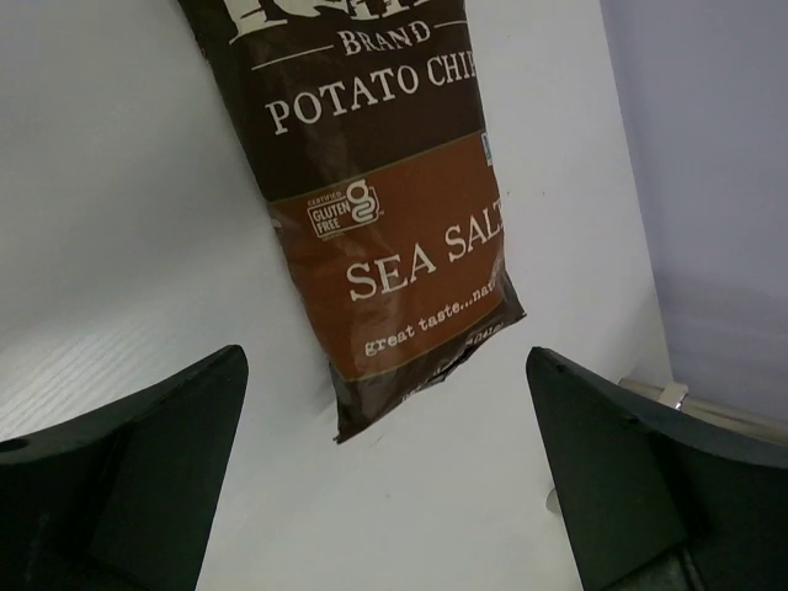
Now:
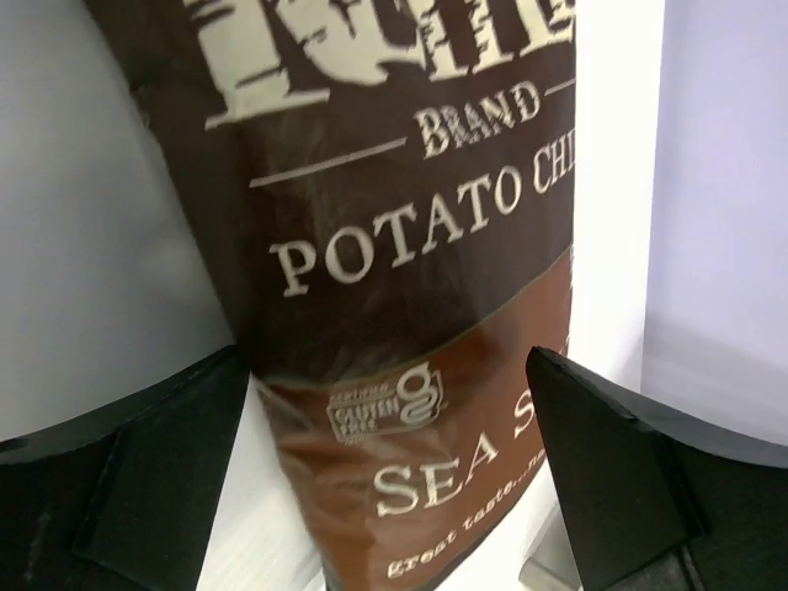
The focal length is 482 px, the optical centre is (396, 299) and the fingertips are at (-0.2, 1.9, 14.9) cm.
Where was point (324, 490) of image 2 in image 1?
[317, 285]
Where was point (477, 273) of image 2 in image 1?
[393, 127]
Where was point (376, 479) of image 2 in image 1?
[348, 273]
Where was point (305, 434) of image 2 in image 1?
[301, 239]
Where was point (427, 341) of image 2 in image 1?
[363, 165]
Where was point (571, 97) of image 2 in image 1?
[462, 32]
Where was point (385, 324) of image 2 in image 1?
[333, 151]
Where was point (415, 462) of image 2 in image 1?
[371, 258]
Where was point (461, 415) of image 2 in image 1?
[395, 223]
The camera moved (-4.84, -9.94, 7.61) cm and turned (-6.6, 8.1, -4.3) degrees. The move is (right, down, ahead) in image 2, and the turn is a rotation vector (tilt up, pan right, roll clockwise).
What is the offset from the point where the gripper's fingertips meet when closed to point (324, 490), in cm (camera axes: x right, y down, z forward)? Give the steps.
In image 1: (317, 285)
Lens distortion: small
With the camera's turn undone = (317, 285) rotated by (6.6, -8.1, 4.3) degrees = (247, 219)
Parallax in y = 219 − 490 = -271 px
Pixels from centre = 219 − 299 = -80 px
Depth = (focal length × move down − pixels from centre × move ahead) / parallax = (482 × (-9.94) − (-80) × 7.61) / (-271) = (-4791.08 − (-608.8)) / (-271) = -4182.28 / (-271) = 15.4 cm
Right of the camera = (x − centre x) × depth / focal length = (324 − 396) × 15.4 / 482 = -2.3 cm
Down from the camera = (y − centre y) × depth / focal length = (490 − 299) × 15.4 / 482 = 6.1 cm
From the fingertips = (right, down, depth) − fingertips = (-2.3, 6.1, 15.4) − (-0.2, 1.9, 14.9) = (-2.1, 4.2, 0.5) cm
If I closed now, would that point be between the fingertips? no
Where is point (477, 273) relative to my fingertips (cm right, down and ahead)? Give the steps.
In image 1: (393, 127)
Lens distortion: small
With the camera's turn undone = (393, 127) rotated by (6.6, -8.1, 4.3) degrees = (338, 57)
Parallax in y = 57 − 273 = -216 px
Pixels from centre = 57 − 299 = -242 px
Depth = (focal length × move down − pixels from centre × move ahead) / parallax = (482 × (-9.94) − (-242) × 7.61) / (-216) = (-4791.08 − (-1841.62)) / (-216) = -2949.46 / (-216) = 13.7 cm
Right of the camera = (x − centre x) × depth / focal length = (477 − 396) × 13.7 / 482 = 2.3 cm
Down from the camera = (y − centre y) × depth / focal length = (273 − 299) × 13.7 / 482 = -0.7 cm
From the fingertips = (right, down, depth) − fingertips = (2.3, -0.7, 13.7) − (-0.2, 1.9, 14.9) = (2.5, -2.6, -1.2) cm
If I closed now, would that point be between the fingertips? no
